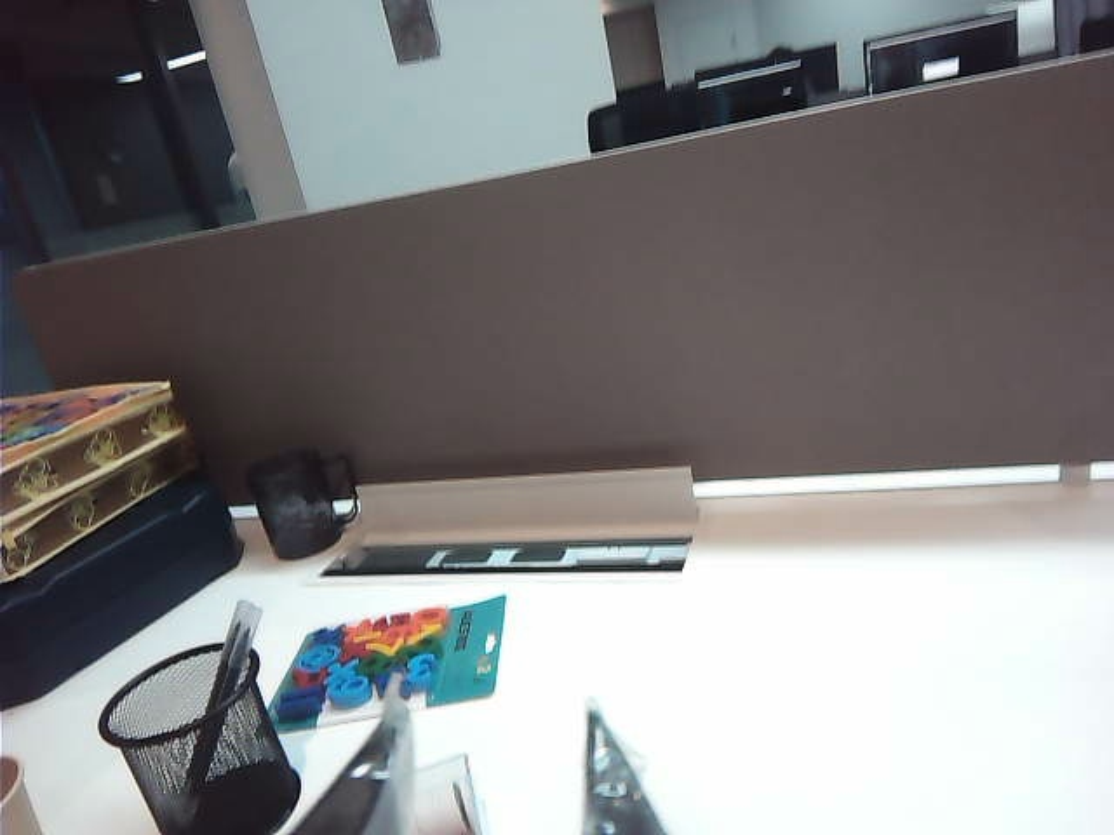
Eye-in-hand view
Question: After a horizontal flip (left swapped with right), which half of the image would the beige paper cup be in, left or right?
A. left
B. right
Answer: B.

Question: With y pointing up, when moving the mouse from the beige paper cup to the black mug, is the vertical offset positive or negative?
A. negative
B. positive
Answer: B.

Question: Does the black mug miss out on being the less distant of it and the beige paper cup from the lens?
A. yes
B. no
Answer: A.

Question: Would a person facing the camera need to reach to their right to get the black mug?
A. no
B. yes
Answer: B.

